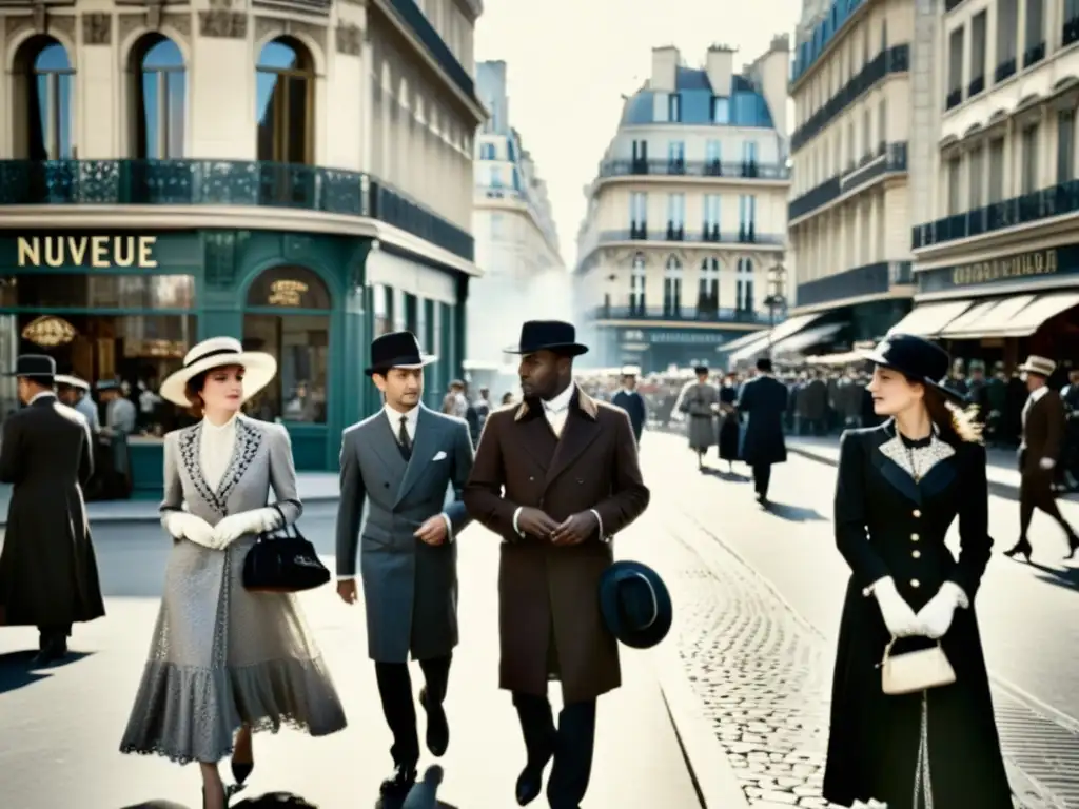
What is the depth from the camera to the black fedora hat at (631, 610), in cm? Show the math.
Edge pixels: (635, 561), (635, 648)
Actual size across the line of sight ~ 32.7 cm
Apparent size = 648 - 561 = 87 px
Focal length ~ 1440 px
Depth = focal length * actual size / apparent size = 1440 * 32.7 / 87 = 541.2 cm
